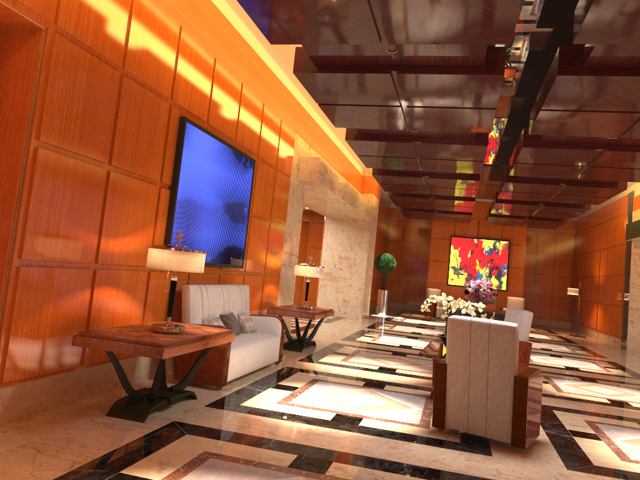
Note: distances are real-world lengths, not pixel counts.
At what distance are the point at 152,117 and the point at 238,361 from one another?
8.12 feet

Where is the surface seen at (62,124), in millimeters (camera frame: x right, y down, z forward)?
(-1815, -662, 3908)

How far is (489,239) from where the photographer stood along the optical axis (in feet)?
62.9

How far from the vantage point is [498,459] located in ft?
13.0

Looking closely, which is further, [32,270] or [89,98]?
[89,98]

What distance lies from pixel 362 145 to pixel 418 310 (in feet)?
45.8

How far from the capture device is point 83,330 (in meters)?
4.30

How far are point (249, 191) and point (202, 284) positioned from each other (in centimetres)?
184

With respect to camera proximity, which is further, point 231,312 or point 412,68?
point 231,312

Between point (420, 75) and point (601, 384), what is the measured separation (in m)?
5.35

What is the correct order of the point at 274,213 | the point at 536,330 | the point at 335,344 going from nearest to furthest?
the point at 274,213, the point at 335,344, the point at 536,330

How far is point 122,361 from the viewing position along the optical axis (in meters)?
4.93

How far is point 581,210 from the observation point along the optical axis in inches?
527

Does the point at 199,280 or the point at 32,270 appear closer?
the point at 32,270

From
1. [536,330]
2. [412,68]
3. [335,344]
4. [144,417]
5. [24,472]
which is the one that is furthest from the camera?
[536,330]

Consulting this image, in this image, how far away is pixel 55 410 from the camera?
4.07 m

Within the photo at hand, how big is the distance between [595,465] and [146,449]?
319 centimetres

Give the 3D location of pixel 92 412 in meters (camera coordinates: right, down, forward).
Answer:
(-1.69, 1.44, 4.10)

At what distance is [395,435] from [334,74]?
3593 mm

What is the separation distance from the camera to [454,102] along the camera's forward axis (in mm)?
6363

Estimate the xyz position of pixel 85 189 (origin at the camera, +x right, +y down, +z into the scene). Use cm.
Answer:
(-177, -21, 420)

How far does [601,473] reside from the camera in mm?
3890

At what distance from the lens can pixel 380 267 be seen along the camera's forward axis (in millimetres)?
17451
